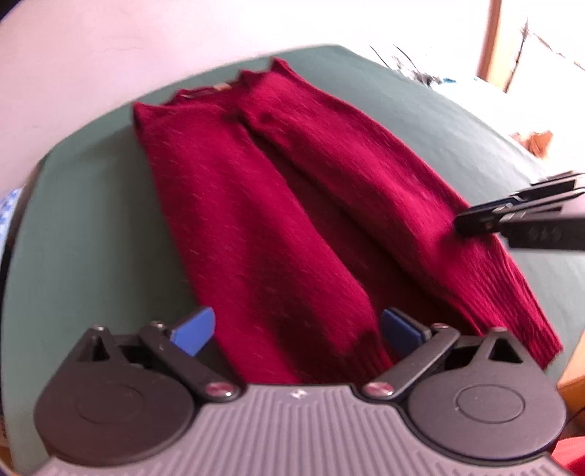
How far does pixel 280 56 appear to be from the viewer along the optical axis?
21.27 inches

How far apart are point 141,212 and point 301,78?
1.017ft

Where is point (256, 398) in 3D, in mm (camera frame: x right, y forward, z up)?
(-9, 55, -35)

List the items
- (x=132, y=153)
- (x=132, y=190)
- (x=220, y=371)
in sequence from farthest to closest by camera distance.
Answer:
(x=132, y=153) > (x=132, y=190) > (x=220, y=371)

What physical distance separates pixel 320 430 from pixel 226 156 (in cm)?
25.3

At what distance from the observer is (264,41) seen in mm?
535

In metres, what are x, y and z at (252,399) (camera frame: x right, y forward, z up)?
(-0.010, 0.055, -0.035)

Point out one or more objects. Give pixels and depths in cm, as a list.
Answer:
- dark red knitted sweater [256,201]: 21.2 cm
- green cover [91,238]: 23.2 cm

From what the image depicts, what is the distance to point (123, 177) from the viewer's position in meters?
0.29

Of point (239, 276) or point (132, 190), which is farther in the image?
point (132, 190)

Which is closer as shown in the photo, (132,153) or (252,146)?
(252,146)

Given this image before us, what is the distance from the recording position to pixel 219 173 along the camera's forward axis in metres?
0.24

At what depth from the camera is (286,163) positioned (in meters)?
0.26

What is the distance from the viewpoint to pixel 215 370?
0.507 ft

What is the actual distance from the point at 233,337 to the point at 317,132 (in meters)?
0.21

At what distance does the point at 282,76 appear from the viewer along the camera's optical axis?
0.38m

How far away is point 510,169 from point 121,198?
47.1 cm

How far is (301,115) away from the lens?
0.973 ft
